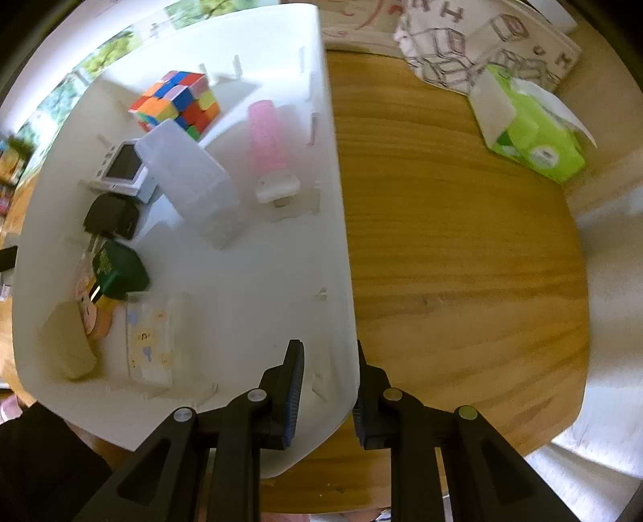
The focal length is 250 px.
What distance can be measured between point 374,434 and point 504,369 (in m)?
0.19

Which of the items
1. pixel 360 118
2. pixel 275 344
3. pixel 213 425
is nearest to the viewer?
pixel 213 425

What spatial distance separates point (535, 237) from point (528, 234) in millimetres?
14

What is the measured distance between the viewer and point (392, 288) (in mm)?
179

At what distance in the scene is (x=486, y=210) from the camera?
0.20 m

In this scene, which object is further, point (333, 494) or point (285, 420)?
point (333, 494)

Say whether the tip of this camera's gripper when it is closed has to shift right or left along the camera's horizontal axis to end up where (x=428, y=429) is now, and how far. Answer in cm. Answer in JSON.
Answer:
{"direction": "right", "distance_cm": 2.9}

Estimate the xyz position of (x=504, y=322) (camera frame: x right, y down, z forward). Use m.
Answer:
(0.163, 0.036, 0.181)

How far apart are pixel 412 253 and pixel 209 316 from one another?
156 millimetres

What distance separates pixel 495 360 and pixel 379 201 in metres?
0.17

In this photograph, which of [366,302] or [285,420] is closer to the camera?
[285,420]

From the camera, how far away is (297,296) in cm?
15.5

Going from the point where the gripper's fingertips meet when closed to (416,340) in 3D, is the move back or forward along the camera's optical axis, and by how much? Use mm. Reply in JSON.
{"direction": "forward", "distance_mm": 47}

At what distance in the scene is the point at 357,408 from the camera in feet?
0.26

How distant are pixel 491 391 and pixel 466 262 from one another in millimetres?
122

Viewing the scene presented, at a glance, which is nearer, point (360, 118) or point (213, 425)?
point (213, 425)

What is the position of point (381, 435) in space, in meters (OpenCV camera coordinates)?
(0.017, 0.047, 0.065)

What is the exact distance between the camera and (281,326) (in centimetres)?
15.2

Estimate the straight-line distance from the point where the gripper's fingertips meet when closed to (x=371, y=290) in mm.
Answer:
66

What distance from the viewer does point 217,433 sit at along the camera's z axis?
0.06 m

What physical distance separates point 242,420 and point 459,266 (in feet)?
0.62

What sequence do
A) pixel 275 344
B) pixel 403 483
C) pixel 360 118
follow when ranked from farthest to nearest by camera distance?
pixel 360 118, pixel 275 344, pixel 403 483

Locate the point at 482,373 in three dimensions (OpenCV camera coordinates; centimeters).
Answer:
(13.7, 8.0, 17.5)

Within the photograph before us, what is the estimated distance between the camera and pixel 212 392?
14.3cm

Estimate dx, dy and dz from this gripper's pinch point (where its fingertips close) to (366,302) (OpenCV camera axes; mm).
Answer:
(28, -23, 48)

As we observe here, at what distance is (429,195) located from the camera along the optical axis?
0.19 meters

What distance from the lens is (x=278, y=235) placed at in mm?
164
